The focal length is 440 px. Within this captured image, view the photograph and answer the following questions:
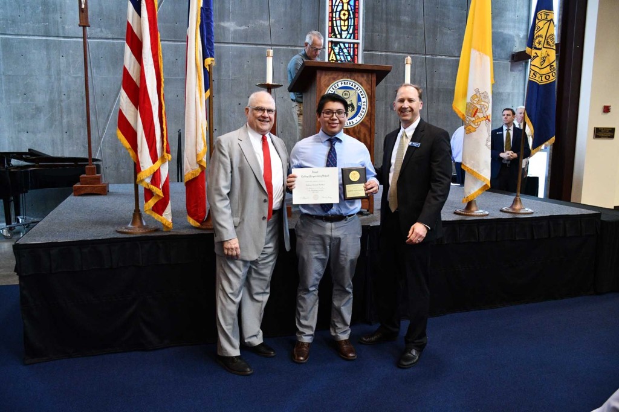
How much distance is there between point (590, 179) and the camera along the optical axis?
622 cm

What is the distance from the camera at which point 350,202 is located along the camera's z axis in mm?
2521

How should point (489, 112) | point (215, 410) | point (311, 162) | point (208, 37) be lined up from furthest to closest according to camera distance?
1. point (489, 112)
2. point (208, 37)
3. point (311, 162)
4. point (215, 410)

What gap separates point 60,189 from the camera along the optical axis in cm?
680

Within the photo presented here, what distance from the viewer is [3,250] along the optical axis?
480cm

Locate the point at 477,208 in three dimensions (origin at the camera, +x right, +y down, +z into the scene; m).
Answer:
(1.49, 0.02, 3.89)

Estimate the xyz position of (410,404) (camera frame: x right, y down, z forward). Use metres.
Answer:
(0.50, 0.99, 2.17)

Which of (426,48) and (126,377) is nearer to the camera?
(126,377)

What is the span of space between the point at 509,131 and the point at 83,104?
6449 millimetres

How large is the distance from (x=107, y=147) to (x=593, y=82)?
7444 mm

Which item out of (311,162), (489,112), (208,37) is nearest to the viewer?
(311,162)

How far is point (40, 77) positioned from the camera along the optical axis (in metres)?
6.88

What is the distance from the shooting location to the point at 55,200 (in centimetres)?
675

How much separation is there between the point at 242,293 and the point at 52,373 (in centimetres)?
113

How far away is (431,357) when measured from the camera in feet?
8.79

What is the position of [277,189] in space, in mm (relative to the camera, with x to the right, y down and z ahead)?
(-183, -91, 2477)

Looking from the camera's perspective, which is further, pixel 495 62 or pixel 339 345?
pixel 495 62

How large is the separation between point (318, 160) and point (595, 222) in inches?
107

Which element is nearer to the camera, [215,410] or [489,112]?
[215,410]

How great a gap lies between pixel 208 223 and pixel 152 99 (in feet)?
2.97

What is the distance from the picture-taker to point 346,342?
8.80ft

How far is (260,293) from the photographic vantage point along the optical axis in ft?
8.54

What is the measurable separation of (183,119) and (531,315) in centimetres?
616
